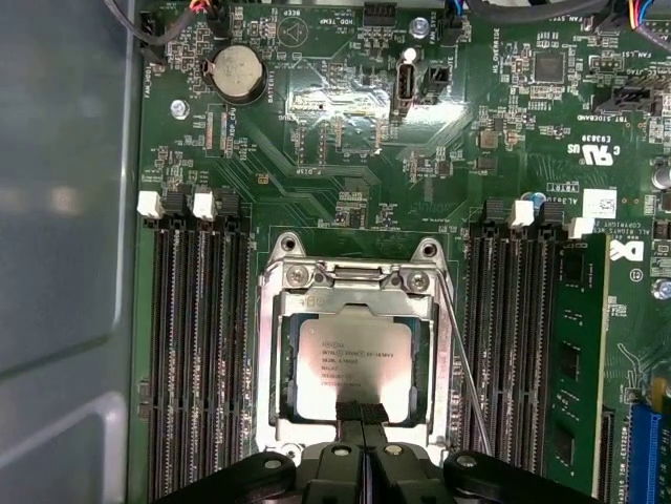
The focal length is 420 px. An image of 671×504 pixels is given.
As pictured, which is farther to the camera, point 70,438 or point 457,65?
point 457,65

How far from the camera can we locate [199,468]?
0.167 meters

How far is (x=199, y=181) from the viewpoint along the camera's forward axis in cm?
16.7

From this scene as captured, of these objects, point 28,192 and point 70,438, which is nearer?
point 28,192

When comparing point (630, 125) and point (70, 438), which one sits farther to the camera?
point (630, 125)

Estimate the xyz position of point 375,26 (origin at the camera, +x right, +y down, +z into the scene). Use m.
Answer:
(0.016, -0.092, 0.164)

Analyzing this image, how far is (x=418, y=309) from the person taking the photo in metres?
0.158

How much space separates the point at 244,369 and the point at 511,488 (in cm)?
10.4

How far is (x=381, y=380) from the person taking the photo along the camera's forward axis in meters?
0.157

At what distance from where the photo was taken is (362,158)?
16.5 centimetres

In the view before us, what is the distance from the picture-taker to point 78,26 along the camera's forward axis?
132 mm

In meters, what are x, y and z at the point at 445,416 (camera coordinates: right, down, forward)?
(0.043, 0.063, 0.163)

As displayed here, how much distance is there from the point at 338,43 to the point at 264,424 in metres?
0.155

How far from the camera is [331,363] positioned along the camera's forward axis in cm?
15.8

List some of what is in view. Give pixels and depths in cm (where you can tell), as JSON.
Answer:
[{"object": "thin wire locking lever", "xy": [467, 368]}, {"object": "cpu cover", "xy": [275, 362], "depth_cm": 16.4}, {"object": "green board", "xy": [346, 158], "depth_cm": 16.5}]

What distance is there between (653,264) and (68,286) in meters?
0.214

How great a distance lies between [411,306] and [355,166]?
0.193 feet

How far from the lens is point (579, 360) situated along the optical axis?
141 millimetres
